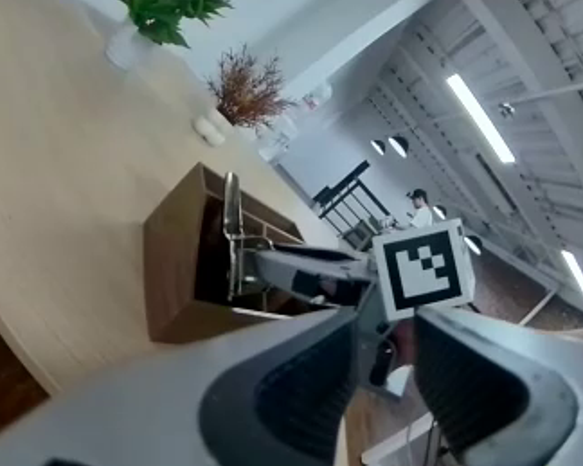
[request] Camera-to-point at (506, 121) range?
A. 1.7 m
B. 2.4 m
[reply] B
[request] Camera-to-point at (535, 295) range?
A. 3.1 m
B. 6.5 m
C. 28.0 m
D. 13.5 m
[reply] A
[request] Camera-to-point at (335, 38) range?
A. 0.9 m
B. 1.9 m
C. 0.6 m
D. 1.3 m
[reply] D
[request] Camera-to-point at (499, 191) range?
A. 0.5 m
B. 0.9 m
C. 1.7 m
D. 3.2 m
[reply] D
[request] Camera-to-point at (188, 324) range?
A. 0.6 m
B. 0.4 m
C. 0.2 m
D. 0.3 m
[reply] D
[request] Camera-to-point at (506, 245) range?
A. 0.9 m
B. 3.5 m
C. 1.8 m
D. 6.8 m
[reply] B
[request] What's the camera's distance to the point at (254, 263)?
A. 0.3 m
B. 0.6 m
C. 1.1 m
D. 2.4 m
[reply] A
